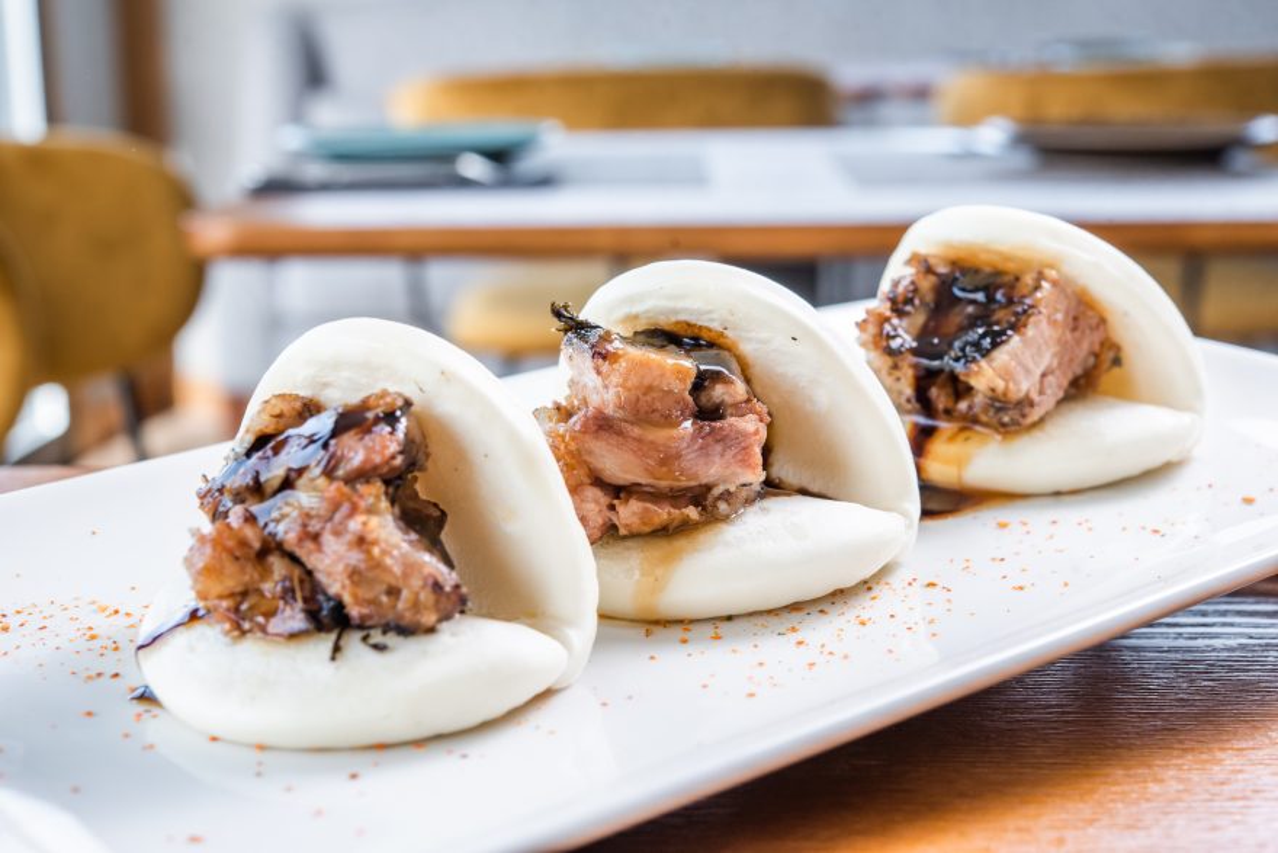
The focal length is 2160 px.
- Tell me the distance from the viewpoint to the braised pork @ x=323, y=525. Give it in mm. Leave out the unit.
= 444
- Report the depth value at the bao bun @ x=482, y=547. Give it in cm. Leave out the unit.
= 46.5
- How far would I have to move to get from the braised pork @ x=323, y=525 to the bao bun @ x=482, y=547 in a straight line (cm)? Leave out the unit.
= 3.8
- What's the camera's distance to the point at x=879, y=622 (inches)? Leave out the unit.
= 18.7
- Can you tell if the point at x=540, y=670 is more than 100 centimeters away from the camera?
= no
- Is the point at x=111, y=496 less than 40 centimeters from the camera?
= no
